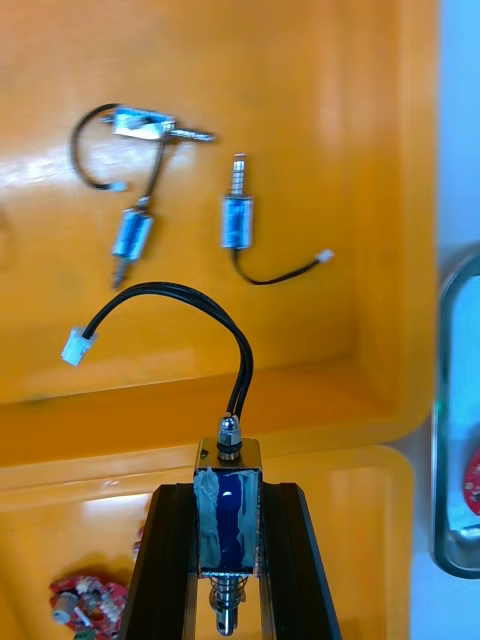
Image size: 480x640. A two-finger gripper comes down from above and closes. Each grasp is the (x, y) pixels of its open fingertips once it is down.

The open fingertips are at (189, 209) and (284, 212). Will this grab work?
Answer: Yes

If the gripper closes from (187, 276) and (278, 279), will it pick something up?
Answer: No

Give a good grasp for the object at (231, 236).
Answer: [[206, 210], [266, 212]]

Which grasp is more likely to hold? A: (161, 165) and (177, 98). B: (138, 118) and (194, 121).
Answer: A

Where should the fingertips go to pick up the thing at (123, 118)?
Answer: [[162, 164], [171, 96]]

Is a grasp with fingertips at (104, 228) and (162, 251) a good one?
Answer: Yes

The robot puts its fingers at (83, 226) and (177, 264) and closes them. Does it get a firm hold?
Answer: Yes

